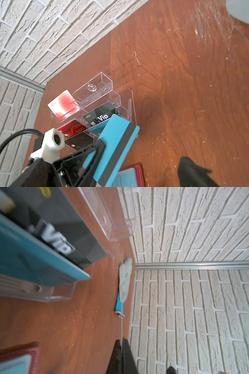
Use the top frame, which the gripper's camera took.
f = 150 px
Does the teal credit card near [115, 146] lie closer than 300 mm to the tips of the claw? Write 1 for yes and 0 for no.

1

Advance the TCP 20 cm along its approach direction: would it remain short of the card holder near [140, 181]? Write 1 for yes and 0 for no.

0

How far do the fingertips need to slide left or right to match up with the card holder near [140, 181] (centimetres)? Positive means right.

+5.1

